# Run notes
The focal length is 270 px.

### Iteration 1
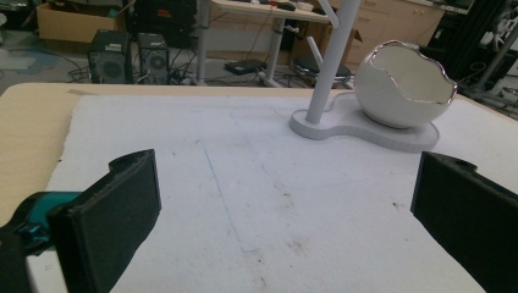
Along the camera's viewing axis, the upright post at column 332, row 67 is 31 centimetres out.

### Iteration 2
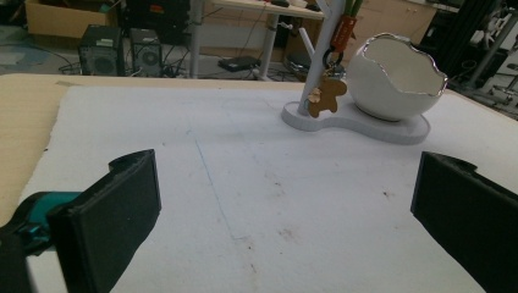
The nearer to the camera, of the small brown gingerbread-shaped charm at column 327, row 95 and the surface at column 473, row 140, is the small brown gingerbread-shaped charm at column 327, row 95.
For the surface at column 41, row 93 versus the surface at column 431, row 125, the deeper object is the surface at column 431, row 125.
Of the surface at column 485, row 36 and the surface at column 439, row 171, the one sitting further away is the surface at column 485, row 36.
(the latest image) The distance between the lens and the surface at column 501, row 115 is 58 centimetres.
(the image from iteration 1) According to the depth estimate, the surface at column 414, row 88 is 42 centimetres from the camera.
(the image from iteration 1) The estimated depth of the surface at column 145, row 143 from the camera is 28 centimetres.
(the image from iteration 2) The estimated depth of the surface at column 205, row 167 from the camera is 25 centimetres.
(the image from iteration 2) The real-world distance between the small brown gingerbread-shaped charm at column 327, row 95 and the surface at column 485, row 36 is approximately 390 centimetres.
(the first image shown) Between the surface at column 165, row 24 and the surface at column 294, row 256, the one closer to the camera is the surface at column 294, row 256.
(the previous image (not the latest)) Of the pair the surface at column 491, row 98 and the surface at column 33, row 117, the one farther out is the surface at column 491, row 98.
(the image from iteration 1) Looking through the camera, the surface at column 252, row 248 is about 20 centimetres away.
